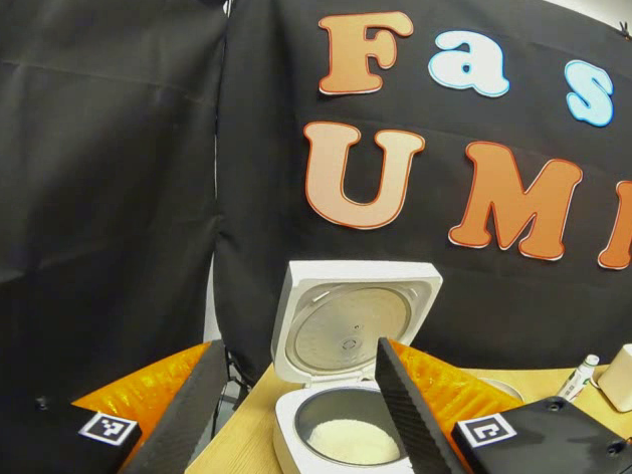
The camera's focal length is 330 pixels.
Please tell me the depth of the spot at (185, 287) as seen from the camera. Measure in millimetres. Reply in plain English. From the viewpoint of this photo, the spot at (185, 287) is 857mm away.
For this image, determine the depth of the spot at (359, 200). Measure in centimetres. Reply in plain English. The z-distance from the camera to the spot at (359, 200) is 82.4cm.
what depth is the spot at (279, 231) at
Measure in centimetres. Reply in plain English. The depth of the spot at (279, 231) is 92.9cm.
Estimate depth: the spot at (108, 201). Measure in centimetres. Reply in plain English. The spot at (108, 201) is at a depth of 52.7cm.
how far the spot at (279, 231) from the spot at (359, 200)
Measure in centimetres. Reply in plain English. distance from the spot at (279, 231) to the spot at (359, 200) is roughly 25.8cm
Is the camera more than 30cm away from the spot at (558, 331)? yes
